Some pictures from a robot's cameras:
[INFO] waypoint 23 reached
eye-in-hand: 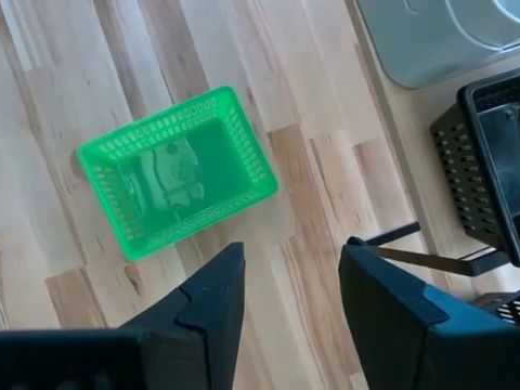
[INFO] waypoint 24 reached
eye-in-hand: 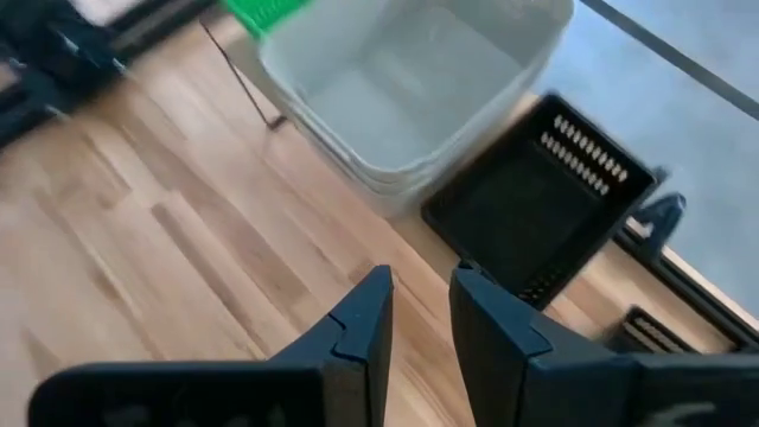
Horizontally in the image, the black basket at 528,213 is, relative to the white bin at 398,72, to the right.
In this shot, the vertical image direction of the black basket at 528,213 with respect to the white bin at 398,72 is down.
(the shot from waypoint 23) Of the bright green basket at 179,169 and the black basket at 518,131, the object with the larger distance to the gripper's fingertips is the bright green basket.
